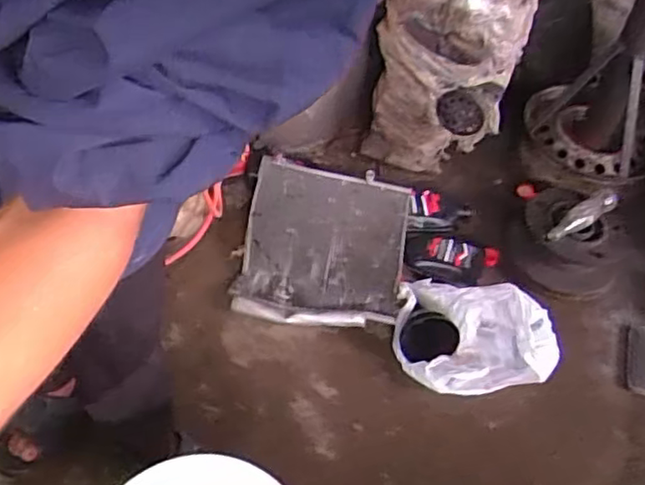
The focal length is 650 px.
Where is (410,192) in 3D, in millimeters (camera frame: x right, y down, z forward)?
(205, -115, 1511)

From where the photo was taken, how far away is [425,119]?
1517mm

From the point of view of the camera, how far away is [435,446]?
132.4cm

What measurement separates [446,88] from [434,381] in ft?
2.006

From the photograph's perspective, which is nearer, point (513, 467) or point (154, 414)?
point (154, 414)

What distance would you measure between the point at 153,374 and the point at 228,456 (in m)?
0.305

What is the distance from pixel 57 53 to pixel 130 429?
1.021 metres

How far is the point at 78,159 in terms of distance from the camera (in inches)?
11.07

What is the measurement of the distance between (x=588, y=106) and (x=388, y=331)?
2.135 feet

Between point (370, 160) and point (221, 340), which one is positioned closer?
point (221, 340)

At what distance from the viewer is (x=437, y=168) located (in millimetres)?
1546

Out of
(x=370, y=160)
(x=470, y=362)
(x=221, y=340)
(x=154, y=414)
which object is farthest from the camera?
(x=370, y=160)

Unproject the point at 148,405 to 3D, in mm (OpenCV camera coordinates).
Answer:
(-311, 291, 1161)

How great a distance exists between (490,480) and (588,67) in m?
0.896

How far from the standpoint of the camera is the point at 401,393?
1.318 meters

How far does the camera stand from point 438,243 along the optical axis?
1.464 meters

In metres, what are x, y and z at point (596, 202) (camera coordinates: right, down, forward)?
(0.561, -0.081, 1.331)

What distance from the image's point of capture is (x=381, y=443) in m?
1.300

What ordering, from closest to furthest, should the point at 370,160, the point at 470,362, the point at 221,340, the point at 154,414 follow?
the point at 154,414 < the point at 470,362 < the point at 221,340 < the point at 370,160

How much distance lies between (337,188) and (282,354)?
41.8 cm

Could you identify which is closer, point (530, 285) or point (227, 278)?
point (530, 285)

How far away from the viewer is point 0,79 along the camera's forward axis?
284mm

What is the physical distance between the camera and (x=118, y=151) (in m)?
0.285
